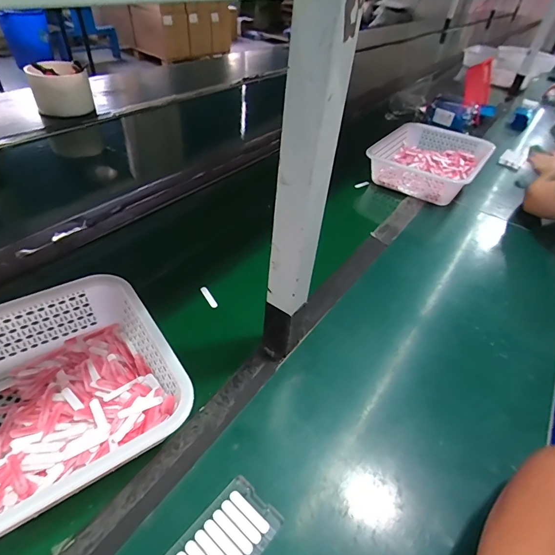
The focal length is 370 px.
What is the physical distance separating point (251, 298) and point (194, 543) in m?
0.339

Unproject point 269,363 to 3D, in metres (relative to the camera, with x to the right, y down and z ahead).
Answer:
(-0.011, 0.124, 0.526)

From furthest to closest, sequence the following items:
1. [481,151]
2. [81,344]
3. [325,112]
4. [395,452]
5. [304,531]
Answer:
[481,151] → [81,344] → [395,452] → [304,531] → [325,112]

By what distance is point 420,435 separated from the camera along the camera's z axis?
47.9 cm

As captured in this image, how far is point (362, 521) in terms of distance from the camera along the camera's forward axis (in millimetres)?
391

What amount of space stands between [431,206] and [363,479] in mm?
735

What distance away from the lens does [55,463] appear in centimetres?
39.0

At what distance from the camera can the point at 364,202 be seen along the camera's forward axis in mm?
1026

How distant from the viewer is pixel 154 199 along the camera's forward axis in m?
0.847

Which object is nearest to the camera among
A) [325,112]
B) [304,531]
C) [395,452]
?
[325,112]

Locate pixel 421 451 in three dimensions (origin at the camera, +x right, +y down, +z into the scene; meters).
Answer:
(0.184, 0.223, 0.461)

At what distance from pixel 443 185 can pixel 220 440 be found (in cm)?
79.1

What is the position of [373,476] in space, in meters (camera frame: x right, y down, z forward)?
(0.112, 0.233, 0.422)

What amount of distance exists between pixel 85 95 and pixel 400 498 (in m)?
1.303

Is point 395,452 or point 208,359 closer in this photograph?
point 395,452

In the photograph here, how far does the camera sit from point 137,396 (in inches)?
17.38

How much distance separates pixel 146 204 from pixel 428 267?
0.635 metres

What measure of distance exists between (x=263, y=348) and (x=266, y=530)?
0.233 meters

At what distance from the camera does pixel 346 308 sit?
2.064 ft

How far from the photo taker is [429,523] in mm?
395

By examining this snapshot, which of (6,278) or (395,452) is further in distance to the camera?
(6,278)

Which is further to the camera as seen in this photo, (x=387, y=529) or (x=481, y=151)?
(x=481, y=151)

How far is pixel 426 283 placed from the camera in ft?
2.435
